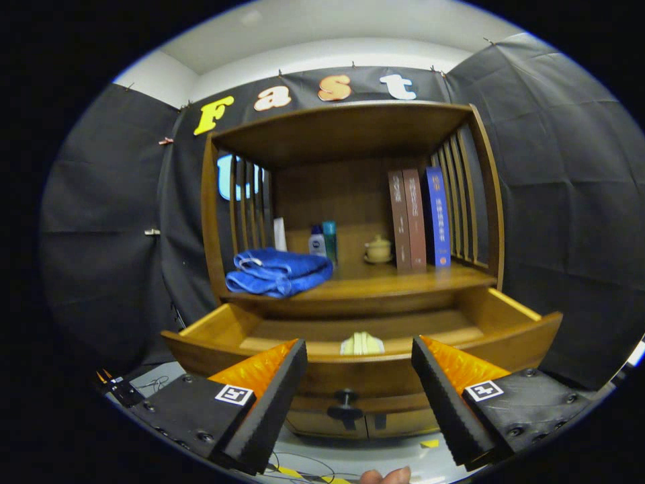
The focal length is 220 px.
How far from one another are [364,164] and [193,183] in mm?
1053

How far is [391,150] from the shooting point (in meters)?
0.565

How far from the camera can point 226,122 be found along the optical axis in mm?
1131

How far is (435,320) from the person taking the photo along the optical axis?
1.277ft

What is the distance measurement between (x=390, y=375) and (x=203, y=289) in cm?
131.1

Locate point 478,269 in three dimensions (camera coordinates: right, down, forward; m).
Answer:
(0.317, 0.064, 0.368)

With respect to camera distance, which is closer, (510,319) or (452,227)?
(510,319)

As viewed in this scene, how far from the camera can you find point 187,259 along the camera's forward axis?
3.825 ft

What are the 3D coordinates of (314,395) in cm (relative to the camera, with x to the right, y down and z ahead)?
(-1.8, 18.9, 18.3)

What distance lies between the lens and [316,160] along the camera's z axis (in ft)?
2.122

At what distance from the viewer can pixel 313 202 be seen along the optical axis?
0.700 meters

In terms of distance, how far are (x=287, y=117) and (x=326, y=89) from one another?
1.068m

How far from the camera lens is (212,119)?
1.143 metres

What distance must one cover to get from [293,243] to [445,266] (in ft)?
1.539

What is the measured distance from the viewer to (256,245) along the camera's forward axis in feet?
1.911

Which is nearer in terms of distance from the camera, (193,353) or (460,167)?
(193,353)

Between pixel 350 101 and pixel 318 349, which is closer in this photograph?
pixel 318 349
